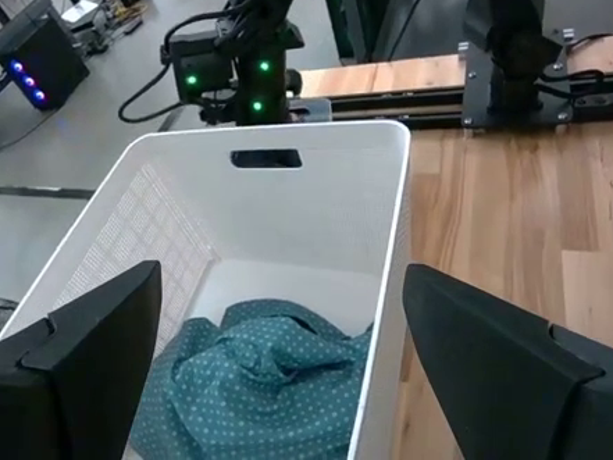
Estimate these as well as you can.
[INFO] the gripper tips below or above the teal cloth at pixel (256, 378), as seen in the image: above
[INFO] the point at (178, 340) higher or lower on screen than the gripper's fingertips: lower
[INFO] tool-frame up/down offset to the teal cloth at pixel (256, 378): 20 cm down
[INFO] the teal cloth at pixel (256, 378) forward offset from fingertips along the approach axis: 20 cm
